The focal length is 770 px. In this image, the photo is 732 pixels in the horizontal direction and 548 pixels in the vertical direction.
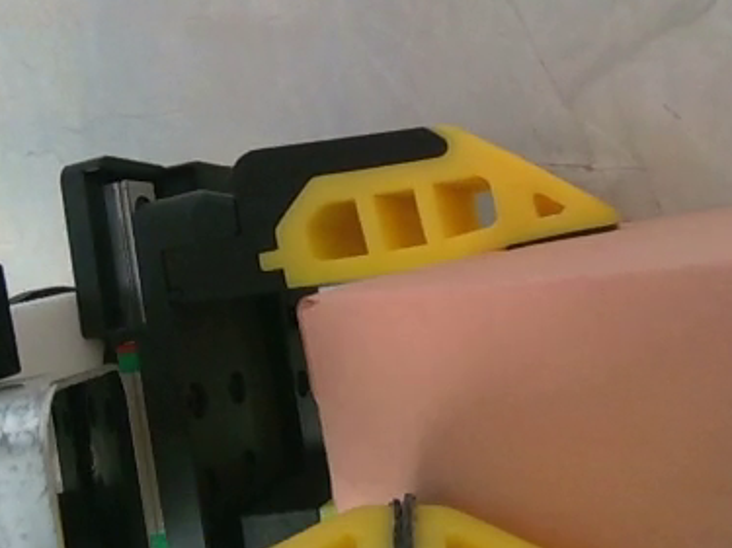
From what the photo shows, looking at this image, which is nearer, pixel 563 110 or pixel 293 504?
pixel 293 504

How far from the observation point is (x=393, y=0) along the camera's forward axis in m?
0.21

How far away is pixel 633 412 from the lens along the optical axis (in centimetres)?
7.7

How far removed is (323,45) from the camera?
232 millimetres

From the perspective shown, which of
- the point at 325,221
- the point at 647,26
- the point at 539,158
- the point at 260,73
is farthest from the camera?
the point at 260,73

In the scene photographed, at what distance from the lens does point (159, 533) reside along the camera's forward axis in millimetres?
144

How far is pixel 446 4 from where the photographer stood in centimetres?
20.0

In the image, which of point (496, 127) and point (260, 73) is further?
point (260, 73)

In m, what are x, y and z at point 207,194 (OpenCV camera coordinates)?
(-0.029, -0.015, 0.143)

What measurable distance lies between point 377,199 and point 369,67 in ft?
0.31

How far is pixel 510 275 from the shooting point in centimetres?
8.5

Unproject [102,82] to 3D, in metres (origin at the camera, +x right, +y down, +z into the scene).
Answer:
(-0.108, -0.079, 0.316)

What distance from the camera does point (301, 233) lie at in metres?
0.14

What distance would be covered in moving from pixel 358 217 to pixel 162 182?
0.153ft

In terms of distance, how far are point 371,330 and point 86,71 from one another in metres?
0.27

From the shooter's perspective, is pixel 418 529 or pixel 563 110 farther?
pixel 563 110

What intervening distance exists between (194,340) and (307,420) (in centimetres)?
4.3

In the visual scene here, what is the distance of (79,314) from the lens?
0.15 metres

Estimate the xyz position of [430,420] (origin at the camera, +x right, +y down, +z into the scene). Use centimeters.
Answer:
(0.8, 1.8, 9.4)

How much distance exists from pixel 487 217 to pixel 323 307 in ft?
0.18

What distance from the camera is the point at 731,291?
0.225ft

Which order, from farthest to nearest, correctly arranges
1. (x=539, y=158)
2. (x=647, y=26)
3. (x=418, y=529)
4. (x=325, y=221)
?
1. (x=539, y=158)
2. (x=647, y=26)
3. (x=325, y=221)
4. (x=418, y=529)

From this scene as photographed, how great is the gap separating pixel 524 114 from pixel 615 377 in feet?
0.41
